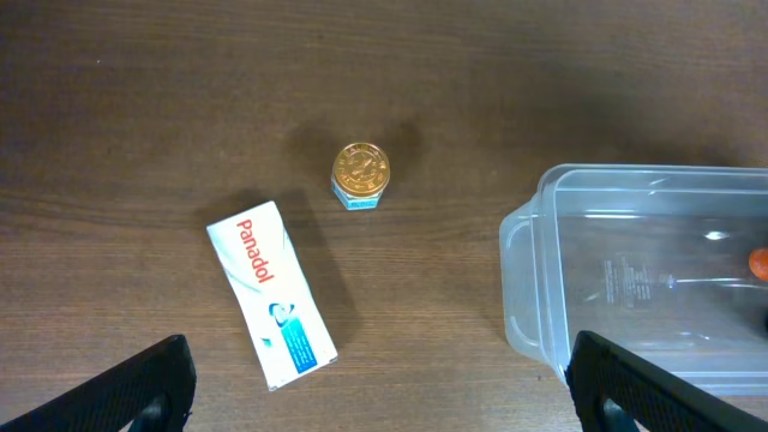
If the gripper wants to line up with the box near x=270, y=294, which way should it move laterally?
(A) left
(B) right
A

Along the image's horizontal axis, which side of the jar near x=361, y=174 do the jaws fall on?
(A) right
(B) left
A

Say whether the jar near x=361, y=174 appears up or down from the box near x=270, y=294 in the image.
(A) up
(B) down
A

